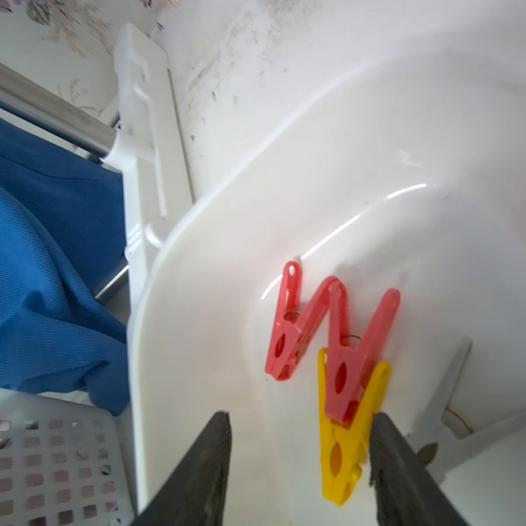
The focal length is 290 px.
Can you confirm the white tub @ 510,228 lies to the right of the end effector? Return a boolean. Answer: true
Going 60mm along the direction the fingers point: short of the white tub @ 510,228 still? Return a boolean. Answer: false
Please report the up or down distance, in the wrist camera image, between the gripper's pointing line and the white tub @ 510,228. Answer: up 50mm
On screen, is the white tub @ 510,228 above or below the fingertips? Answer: above
